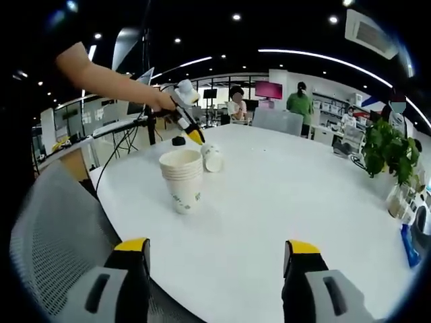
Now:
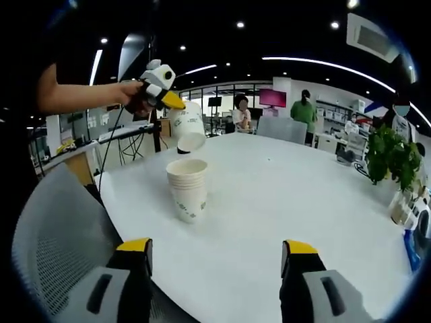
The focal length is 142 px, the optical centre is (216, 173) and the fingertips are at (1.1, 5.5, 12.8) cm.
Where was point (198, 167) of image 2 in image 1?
[192, 158]
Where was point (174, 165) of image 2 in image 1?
[167, 156]
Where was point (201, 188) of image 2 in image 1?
[195, 179]
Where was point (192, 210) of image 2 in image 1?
[186, 201]
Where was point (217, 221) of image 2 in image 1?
[214, 214]
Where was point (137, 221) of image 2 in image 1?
[132, 214]
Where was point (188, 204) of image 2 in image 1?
[183, 196]
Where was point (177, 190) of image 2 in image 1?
[171, 181]
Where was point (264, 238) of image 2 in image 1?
[261, 232]
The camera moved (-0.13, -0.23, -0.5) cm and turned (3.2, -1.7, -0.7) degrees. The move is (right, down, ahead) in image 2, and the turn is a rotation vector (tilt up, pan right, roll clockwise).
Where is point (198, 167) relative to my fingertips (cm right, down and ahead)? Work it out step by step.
Same point in image 1: (192, 158)
Lens distortion: small
Corrected for the turn = (192, 158) rotated by (-3.2, 1.7, 0.7) degrees = (197, 166)
Shift in x = 197 - 198 = -1 px, too small to triangulate
Estimated depth: about 25.9 cm
Right of the camera = (x - centre x) * depth / focal length = (198 - 216) * 25.9 / 142 = -3.3 cm
Down from the camera = (y - centre y) * depth / focal length = (167 - 173) * 25.9 / 142 = -1.1 cm
From the fingertips = (right, down, depth) - fingertips = (-3.3, -1.1, 25.9) - (1.1, 5.5, 12.8) = (-4.4, -6.6, 13.1) cm
If I closed now, would that point be between the fingertips? no
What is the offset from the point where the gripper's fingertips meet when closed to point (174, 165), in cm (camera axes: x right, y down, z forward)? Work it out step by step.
Same point in image 1: (167, 156)
Lens distortion: small
Corrected for the turn = (167, 156) rotated by (-3.2, 1.7, 0.7) degrees = (172, 164)
Shift in x = 172 - 174 = -2 px, too small to triangulate
Estimated depth: about 25.7 cm
Right of the camera: about -7.9 cm
Down from the camera: about -1.5 cm
From the fingertips = (right, down, depth) - fingertips = (-7.9, -1.5, 25.7) - (1.1, 5.5, 12.8) = (-9.0, -7.0, 12.9) cm
If I closed now, would that point be between the fingertips? no
